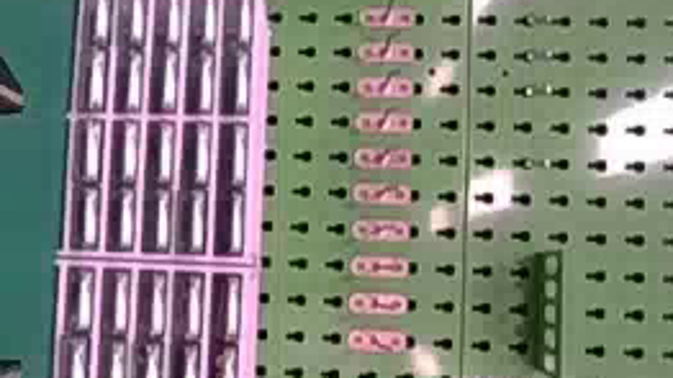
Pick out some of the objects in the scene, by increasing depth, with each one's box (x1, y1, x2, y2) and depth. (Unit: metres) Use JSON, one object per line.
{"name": "pink plastic clip", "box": [347, 329, 408, 355], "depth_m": 0.752}
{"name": "pink plastic clip", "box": [349, 293, 408, 316], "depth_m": 0.753}
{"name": "pink plastic clip", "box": [352, 257, 411, 278], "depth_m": 0.758}
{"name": "pink plastic clip", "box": [352, 219, 411, 242], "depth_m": 0.760}
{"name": "pink plastic clip", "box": [354, 183, 414, 206], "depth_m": 0.761}
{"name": "pink plastic clip", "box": [354, 149, 414, 170], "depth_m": 0.766}
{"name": "pink plastic clip", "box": [357, 111, 414, 134], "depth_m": 0.766}
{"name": "pink plastic clip", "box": [357, 77, 414, 100], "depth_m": 0.768}
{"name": "pink plastic clip", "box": [357, 44, 416, 64], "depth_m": 0.774}
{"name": "pink plastic clip", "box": [362, 5, 416, 28], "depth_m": 0.775}

